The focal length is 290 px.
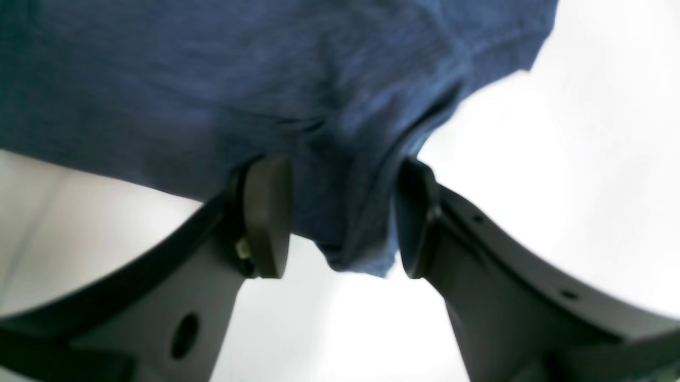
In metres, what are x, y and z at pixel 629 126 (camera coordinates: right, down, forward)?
(0.234, -0.053, 0.232)

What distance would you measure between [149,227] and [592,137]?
31.9 cm

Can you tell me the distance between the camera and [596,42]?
21.1 centimetres

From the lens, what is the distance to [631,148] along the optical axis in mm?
238

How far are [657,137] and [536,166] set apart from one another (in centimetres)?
12.0

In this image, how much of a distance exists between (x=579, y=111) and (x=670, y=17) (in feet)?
0.329

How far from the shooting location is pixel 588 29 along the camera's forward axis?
0.207m

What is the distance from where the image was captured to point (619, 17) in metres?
0.209

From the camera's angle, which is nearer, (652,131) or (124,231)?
(124,231)

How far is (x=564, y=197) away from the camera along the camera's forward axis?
0.767 ft

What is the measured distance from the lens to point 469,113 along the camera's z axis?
20.3 cm

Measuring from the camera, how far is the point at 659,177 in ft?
0.820

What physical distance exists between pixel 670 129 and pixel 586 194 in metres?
0.094

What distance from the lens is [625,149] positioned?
237mm

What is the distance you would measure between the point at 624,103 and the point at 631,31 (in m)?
0.053

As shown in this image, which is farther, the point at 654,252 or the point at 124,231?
the point at 654,252

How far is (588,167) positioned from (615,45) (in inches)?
3.63

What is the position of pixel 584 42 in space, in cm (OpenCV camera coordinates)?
(17.7, -10.8, 20.9)

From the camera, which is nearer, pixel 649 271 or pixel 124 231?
pixel 124 231

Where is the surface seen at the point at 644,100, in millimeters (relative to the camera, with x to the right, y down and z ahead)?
(243, -73, 229)

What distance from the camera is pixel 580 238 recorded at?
24.3 centimetres
